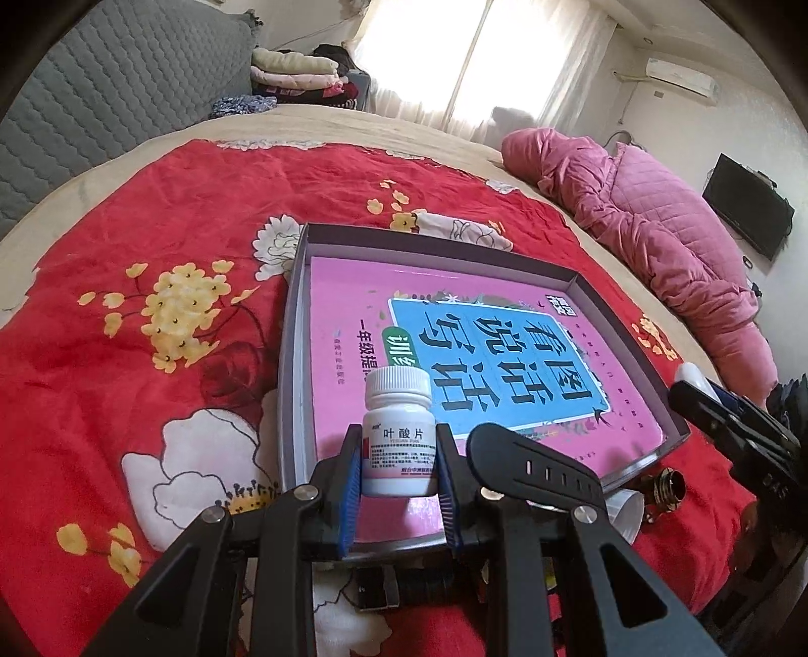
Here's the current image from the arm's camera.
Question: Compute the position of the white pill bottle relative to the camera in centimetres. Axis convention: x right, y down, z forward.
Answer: (0.0, 2.5, 10.0)

